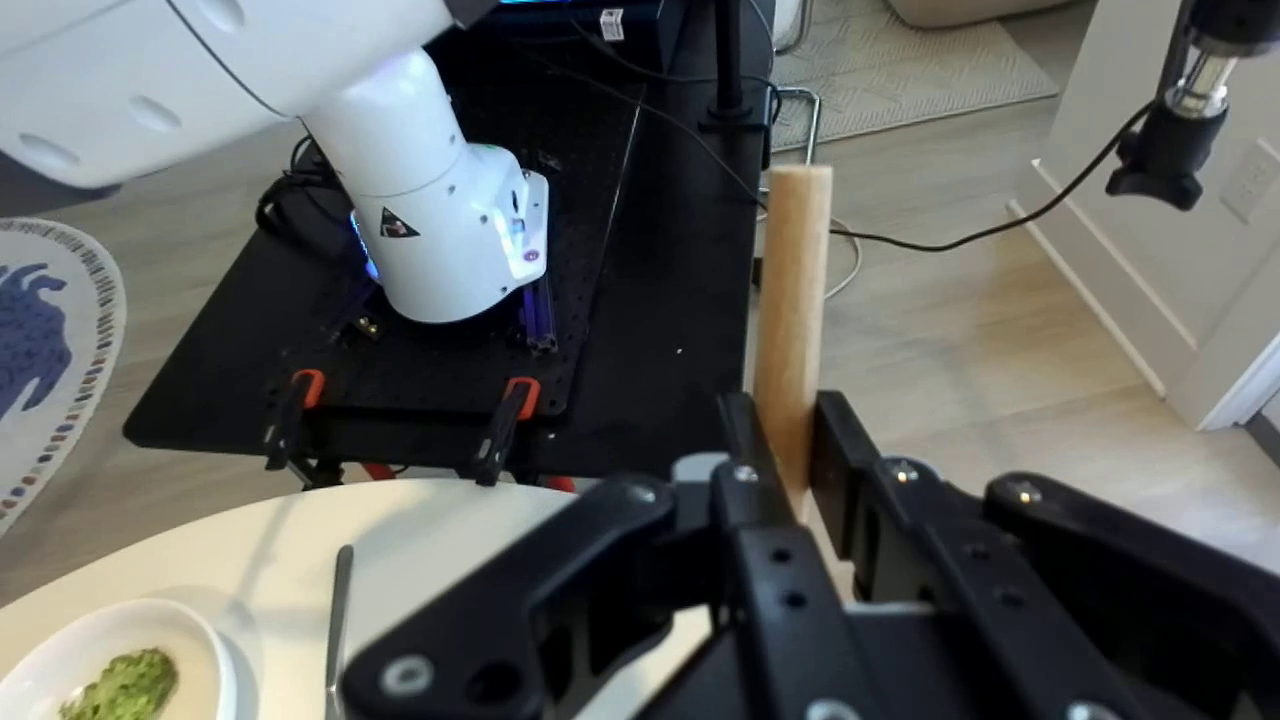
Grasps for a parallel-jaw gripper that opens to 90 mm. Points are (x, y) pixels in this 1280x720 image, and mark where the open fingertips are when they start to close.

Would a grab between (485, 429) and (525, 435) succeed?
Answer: Yes

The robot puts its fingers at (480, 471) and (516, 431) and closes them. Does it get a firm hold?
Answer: No

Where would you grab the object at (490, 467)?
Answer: [[459, 459], [541, 429]]

